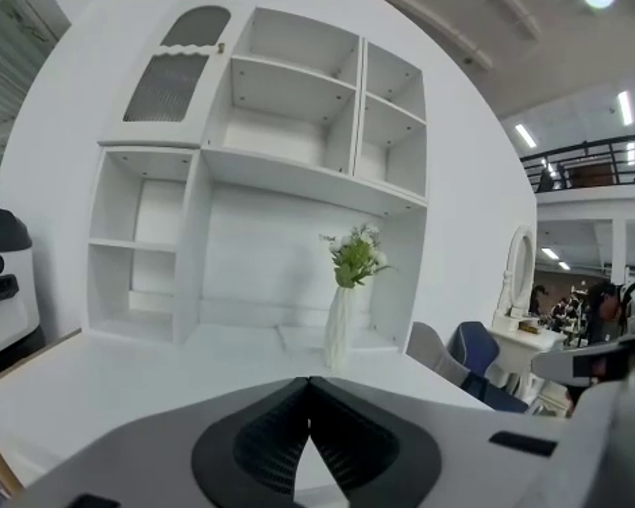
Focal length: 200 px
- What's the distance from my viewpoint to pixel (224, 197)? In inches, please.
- 26.2 in
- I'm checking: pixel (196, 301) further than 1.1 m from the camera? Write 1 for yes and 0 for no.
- 0
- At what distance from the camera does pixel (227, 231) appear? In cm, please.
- 66.8 cm
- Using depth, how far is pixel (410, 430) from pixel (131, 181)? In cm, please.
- 80.9 cm
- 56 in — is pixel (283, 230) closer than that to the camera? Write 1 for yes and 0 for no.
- 1
